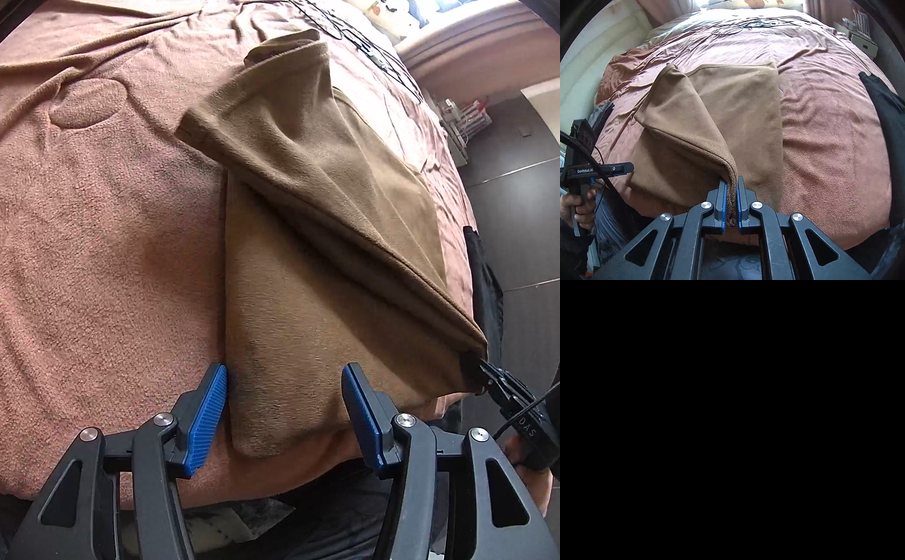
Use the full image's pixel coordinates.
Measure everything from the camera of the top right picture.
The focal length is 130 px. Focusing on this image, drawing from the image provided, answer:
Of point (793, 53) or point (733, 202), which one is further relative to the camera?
point (793, 53)

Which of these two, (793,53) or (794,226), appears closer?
(794,226)

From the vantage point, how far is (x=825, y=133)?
17.0cm

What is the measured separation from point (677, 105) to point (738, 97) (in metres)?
0.102

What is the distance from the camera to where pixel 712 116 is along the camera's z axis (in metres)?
0.221

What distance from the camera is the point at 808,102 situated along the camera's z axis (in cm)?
20.0

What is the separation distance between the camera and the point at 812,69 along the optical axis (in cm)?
23.5

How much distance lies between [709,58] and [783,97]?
0.301 metres

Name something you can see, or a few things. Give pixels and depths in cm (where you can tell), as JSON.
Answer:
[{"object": "padded headboard", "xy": [603, 60]}, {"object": "black garment", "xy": [885, 120]}, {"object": "bed", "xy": [829, 133], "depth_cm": 16.8}, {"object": "brown fleece garment", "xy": [737, 112], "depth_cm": 21.3}]

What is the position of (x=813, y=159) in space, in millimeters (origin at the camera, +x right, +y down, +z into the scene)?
(110, 19, 160)

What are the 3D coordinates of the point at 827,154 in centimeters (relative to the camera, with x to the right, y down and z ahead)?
(13.4, 1.3, 15.6)

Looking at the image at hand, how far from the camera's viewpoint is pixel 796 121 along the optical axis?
191mm

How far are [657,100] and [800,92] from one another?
259mm

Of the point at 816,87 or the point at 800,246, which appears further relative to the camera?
the point at 816,87

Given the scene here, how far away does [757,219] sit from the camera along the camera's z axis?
0.241 feet

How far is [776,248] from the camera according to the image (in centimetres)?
4.7

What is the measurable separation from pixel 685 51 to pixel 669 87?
0.434 meters

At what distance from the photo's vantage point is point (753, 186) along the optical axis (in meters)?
0.154
